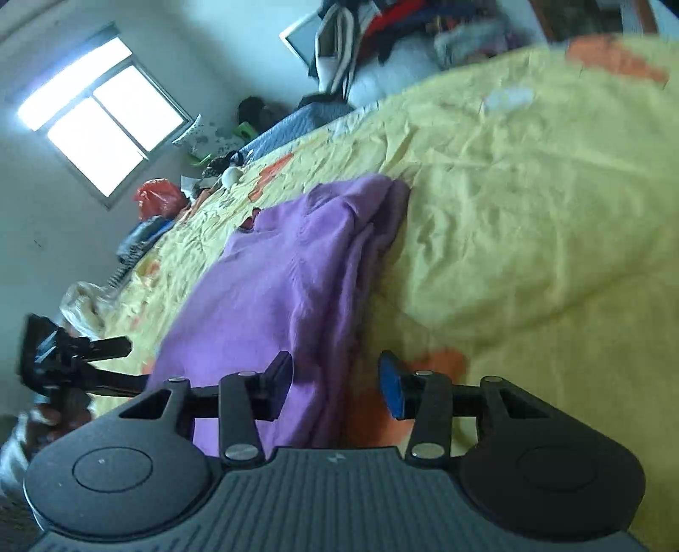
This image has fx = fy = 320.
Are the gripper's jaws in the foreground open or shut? The gripper's jaws are open.
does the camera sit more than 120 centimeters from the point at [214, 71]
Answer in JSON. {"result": true}
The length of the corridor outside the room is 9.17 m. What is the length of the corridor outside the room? 9.17 m
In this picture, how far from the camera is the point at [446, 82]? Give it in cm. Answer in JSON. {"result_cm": 34.4}
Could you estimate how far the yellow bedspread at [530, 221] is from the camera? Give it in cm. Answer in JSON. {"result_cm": 14.6}
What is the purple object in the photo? A garment
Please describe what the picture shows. The picture shows a purple garment lying on a yellow patterned bedspread, with black gripper jaws in the foreground, a second gripper at the left, and a bright window and assorted belongings in the background.
